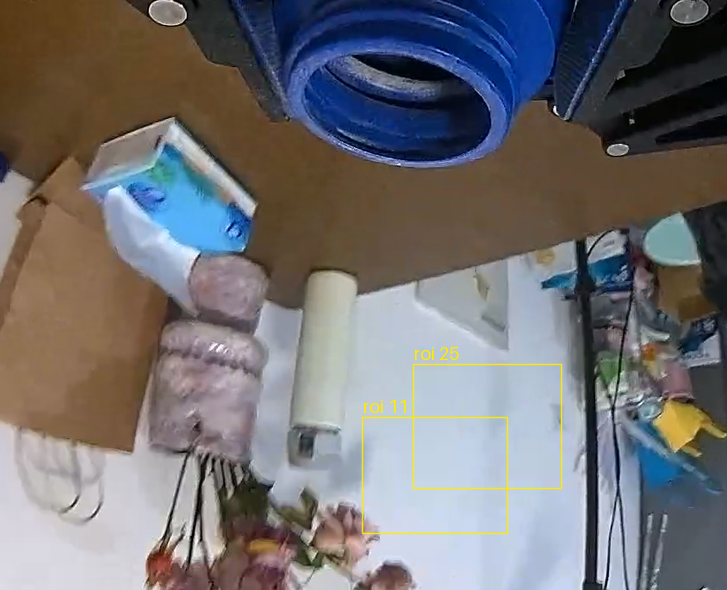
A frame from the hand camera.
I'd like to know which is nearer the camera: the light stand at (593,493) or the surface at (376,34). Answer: the surface at (376,34)
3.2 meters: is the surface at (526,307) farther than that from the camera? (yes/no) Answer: no
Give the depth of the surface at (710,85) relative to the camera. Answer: 0.105 meters
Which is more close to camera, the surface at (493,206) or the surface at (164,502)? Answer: the surface at (493,206)
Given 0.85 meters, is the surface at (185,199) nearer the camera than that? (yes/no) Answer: yes
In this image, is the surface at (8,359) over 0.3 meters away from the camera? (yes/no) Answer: yes
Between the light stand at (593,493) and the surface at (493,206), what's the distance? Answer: 0.576 meters
